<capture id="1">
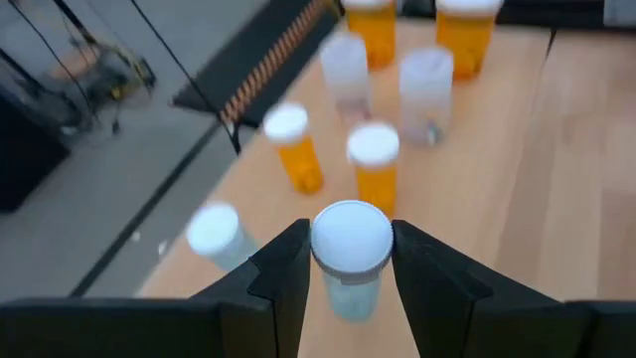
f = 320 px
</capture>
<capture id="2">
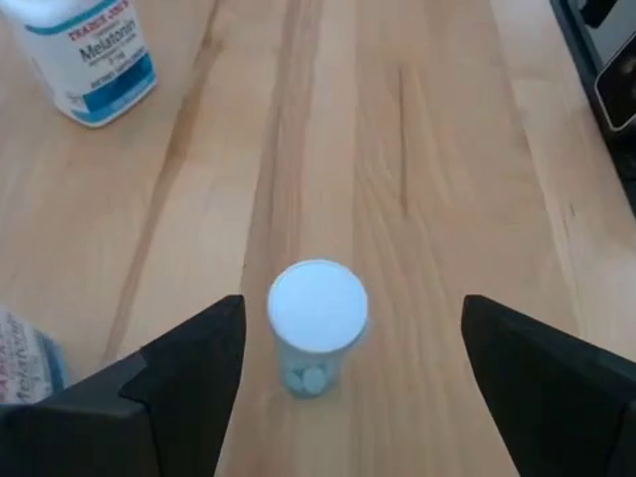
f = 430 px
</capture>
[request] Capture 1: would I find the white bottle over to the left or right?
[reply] Right.
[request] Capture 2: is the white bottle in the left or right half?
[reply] Left.
